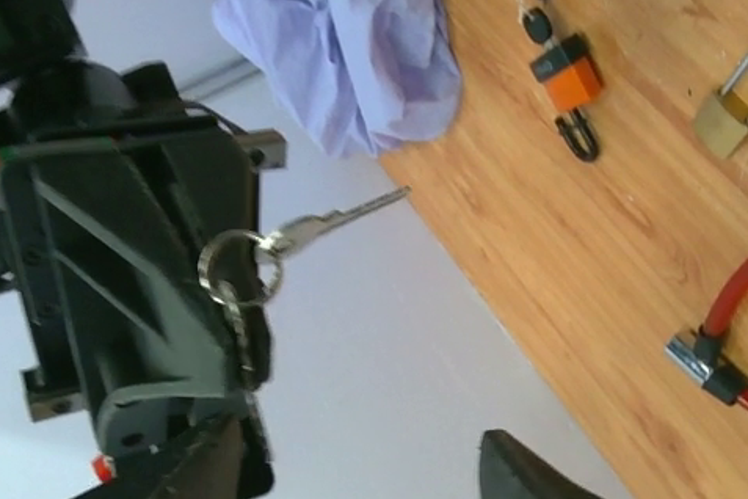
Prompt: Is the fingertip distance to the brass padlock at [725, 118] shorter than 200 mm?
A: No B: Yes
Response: A: No

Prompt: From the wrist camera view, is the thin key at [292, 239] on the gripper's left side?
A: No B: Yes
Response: B: Yes

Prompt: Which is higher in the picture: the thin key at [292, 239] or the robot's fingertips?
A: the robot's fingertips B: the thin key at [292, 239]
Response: B: the thin key at [292, 239]

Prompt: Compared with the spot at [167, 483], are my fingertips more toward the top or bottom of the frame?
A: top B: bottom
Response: A: top

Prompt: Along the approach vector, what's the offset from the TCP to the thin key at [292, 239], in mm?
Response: 29 mm

